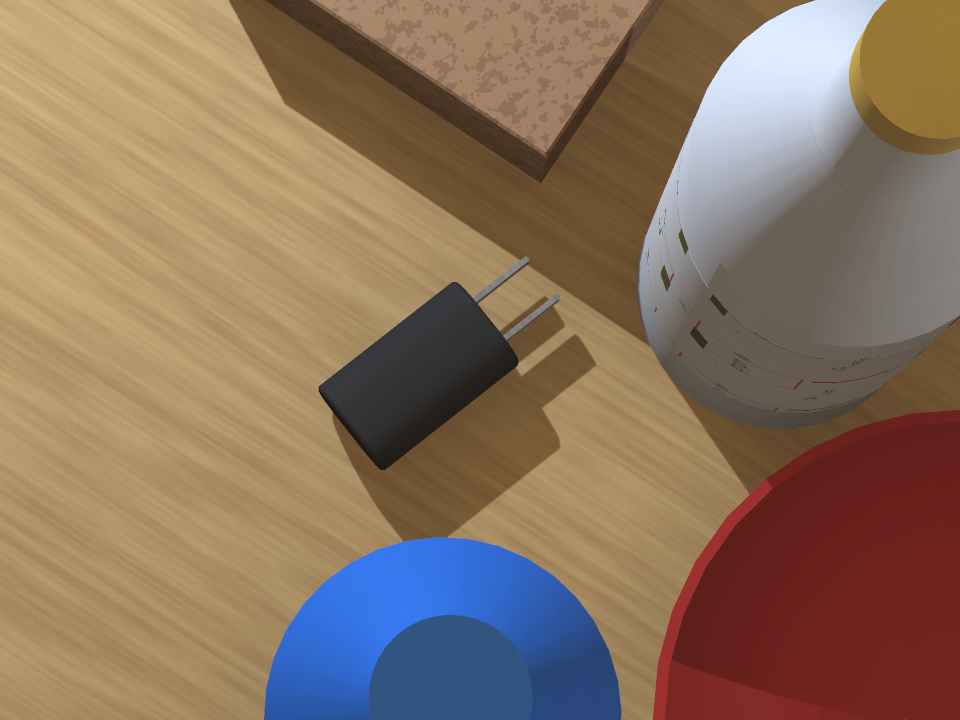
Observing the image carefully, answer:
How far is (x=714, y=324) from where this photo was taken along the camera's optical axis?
89.2cm

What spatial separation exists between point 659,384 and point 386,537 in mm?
83

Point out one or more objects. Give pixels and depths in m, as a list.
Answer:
- bottle (812, 214): 0.794 m

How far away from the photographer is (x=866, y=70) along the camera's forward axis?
71.7 centimetres

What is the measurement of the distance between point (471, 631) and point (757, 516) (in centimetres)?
27.7

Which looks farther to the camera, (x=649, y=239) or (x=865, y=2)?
(x=649, y=239)

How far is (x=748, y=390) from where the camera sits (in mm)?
948

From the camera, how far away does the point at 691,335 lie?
93.3cm

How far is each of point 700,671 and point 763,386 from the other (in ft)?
0.284

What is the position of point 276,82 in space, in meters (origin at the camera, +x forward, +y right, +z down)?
(1.020, -0.054, -0.074)

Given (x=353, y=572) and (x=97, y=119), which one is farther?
(x=97, y=119)

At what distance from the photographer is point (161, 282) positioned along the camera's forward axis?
101.3cm

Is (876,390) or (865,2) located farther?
(876,390)

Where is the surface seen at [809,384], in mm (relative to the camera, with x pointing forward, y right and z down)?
(912, 78, 6)

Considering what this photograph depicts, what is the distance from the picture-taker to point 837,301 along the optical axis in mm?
815

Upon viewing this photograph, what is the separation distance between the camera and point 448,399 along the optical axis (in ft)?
3.252

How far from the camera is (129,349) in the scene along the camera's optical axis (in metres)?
1.011

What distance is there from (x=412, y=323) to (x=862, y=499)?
0.409 ft
